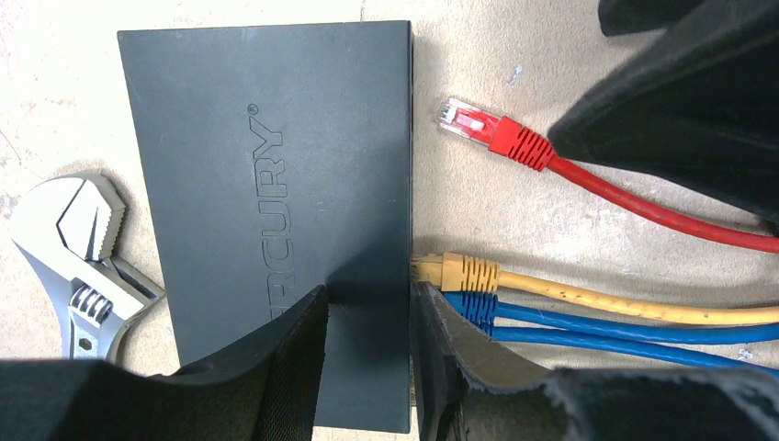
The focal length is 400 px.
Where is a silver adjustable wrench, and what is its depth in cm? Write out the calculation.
Pixel: (64, 248)
Opposite edges: (50, 180), (120, 340)
Size in pixels = √((120 - 50)² + (340 - 180)²) = 175 px
Physical size ≈ 7.7 cm
Depth = focal length × physical size / size in pixels = 400 × 7.7 / 175 = 17.6 cm
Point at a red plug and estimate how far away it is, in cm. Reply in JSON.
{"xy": [478, 124], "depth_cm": 14.6}
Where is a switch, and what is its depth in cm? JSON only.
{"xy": [266, 184], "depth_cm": 13.8}
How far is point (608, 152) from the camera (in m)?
0.103
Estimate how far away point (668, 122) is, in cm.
8.4
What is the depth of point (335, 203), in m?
0.138
